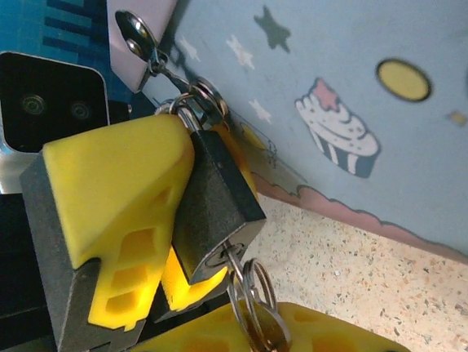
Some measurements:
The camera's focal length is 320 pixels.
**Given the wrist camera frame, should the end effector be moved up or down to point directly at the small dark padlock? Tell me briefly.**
Needs to go up.

